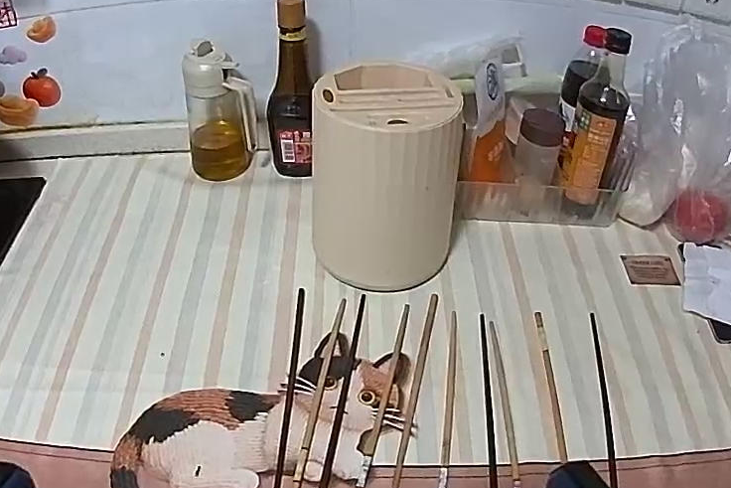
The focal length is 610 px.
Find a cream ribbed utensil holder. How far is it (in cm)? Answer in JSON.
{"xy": [386, 121], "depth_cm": 57.1}
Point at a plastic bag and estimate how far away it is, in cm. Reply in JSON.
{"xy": [695, 175], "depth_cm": 70.6}
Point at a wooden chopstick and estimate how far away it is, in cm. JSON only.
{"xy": [431, 296], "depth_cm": 70.3}
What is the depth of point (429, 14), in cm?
74.5
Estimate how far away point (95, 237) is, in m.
0.80
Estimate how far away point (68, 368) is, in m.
0.65
